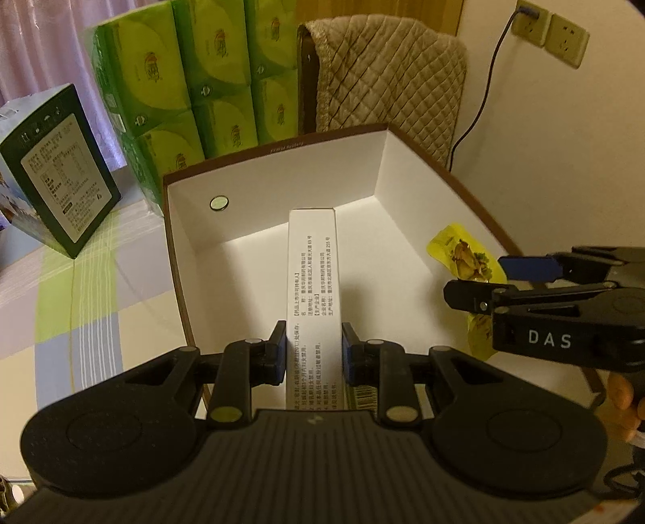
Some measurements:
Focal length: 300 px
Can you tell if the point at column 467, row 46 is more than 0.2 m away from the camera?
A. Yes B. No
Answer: A
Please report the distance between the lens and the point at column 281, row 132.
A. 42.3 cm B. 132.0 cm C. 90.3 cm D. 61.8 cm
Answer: A
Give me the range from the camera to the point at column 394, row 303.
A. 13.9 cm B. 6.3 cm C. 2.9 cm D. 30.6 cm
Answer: D
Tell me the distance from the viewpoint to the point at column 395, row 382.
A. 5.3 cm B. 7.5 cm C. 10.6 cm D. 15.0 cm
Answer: B
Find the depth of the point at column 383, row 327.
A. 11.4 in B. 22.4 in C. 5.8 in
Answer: A
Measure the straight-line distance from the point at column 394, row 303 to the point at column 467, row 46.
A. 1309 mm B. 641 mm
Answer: B
